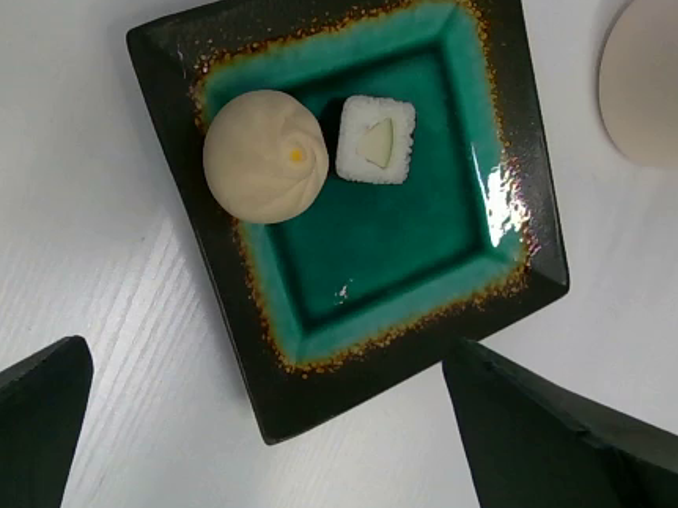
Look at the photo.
Checking the spot at pixel 62,427 against the pale cube at pixel 375,140, the farther from the camera turns out to be the pale cube at pixel 375,140.
Seen from the camera, the tray at pixel 184,65 lies at a depth of 26.0 cm.
Checking the spot at pixel 540,175 against the dough ball at pixel 265,154, the farther from the camera turns out to be the spot at pixel 540,175.
